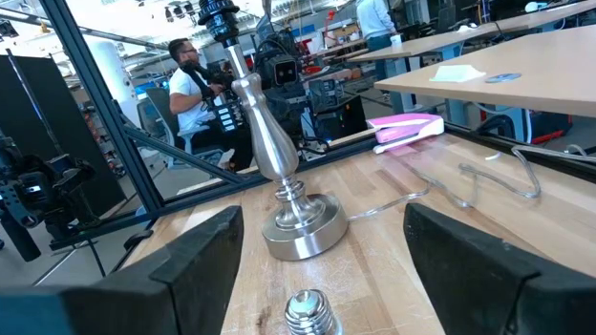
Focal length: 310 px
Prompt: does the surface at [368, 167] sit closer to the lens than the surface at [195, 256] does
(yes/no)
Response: No.

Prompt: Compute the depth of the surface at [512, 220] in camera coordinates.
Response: The depth at the surface at [512, 220] is 368 millimeters.

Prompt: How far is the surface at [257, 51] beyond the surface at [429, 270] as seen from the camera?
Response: Along the optical axis, the surface at [257, 51] lies beyond the surface at [429, 270] by 517 millimeters.

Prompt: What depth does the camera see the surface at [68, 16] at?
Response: Seen from the camera, the surface at [68, 16] lies at a depth of 626 millimeters.

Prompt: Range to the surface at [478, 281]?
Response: From the lens, the surface at [478, 281] is about 72 millimeters away.

